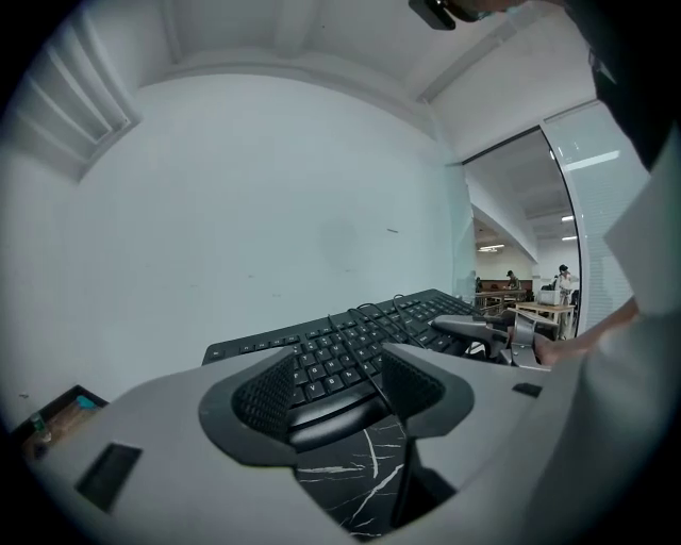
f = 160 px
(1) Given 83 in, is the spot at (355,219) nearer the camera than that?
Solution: yes
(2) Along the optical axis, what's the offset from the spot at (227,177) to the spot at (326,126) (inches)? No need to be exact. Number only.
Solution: 7
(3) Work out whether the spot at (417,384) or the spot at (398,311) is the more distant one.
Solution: spot at (398,311)
